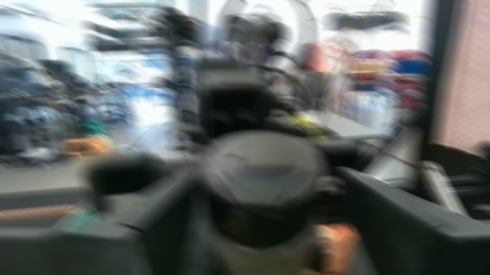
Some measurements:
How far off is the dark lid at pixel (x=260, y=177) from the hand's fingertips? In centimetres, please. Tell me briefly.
About 2.3 cm.
